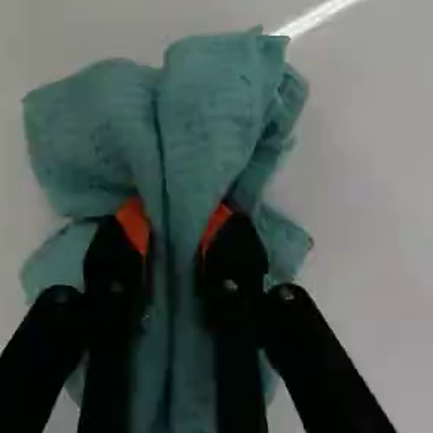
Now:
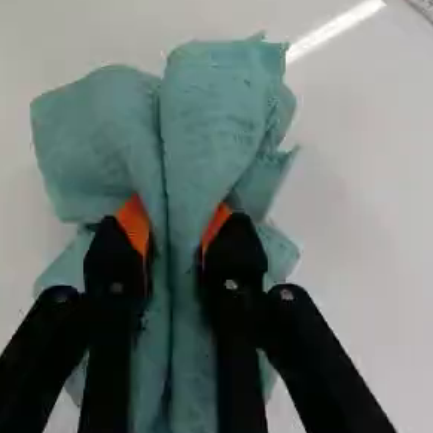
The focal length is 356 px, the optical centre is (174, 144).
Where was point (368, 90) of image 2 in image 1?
[394, 28]
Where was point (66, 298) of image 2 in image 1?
on the gripper
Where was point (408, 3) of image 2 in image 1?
out of view
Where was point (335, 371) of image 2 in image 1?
on the gripper
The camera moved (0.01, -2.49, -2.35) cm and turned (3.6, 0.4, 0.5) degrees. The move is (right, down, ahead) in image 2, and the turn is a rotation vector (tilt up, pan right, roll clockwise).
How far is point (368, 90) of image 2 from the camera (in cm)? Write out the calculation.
Match in image 1: (394, 28)
Lens distortion: small
Without the rotation = (394, 28) rotated by (-3.6, -0.4, -0.5) degrees = (386, 51)
Parallax in y = 51 - 90 = -39 px
Pixels from centre = 51 - 144 = -93 px
Depth = (focal length * move down - pixels from centre * move ahead) / parallax = (356 * (-2.49) - (-93) * (-2.35)) / (-39) = (-886.44 - 218.55) / (-39) = -1104.99 / (-39) = 28.3 cm
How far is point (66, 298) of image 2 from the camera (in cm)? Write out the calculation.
Match in image 1: it moves with the camera, so can't triangulate
Estimated depth ~ 12.4 cm
